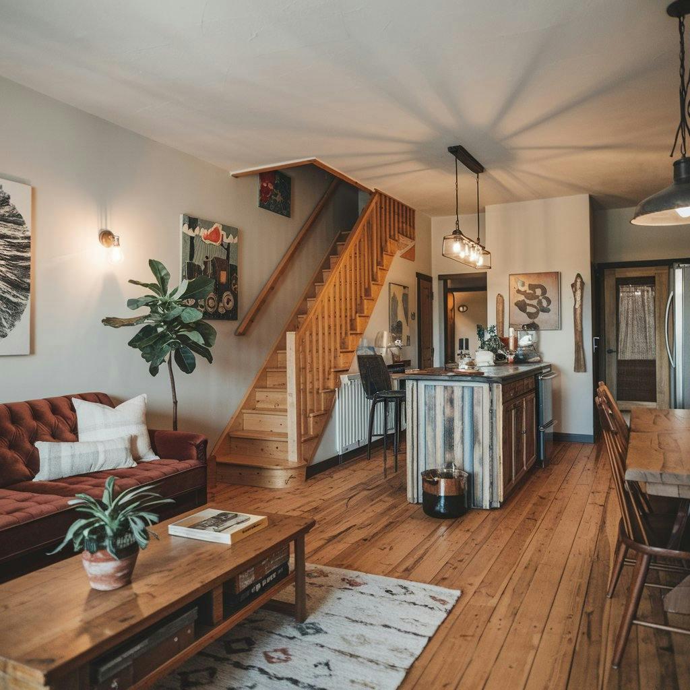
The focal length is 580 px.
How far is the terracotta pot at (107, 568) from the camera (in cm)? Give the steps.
Opposite edges: (81, 553), (139, 553)
Actual size ≈ 17.9 cm
Size in the image = 139 - 81 = 58 px
Distance from the camera = focal length * actual size / size in the image = 580 * 17.9 / 58 = 179.0 cm
